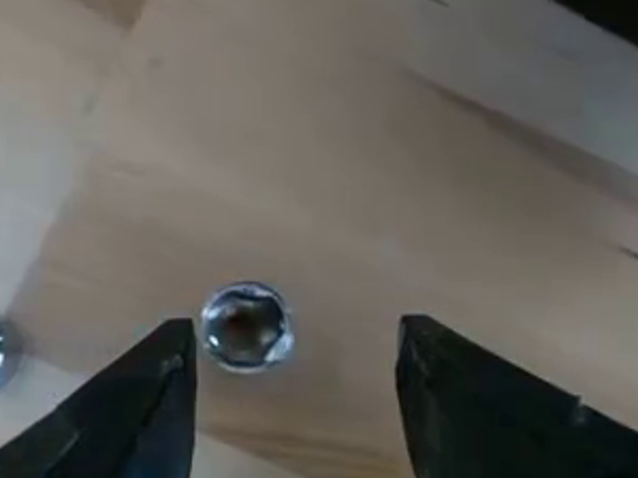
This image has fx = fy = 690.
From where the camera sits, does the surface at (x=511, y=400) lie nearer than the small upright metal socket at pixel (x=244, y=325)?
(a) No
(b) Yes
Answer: (b)
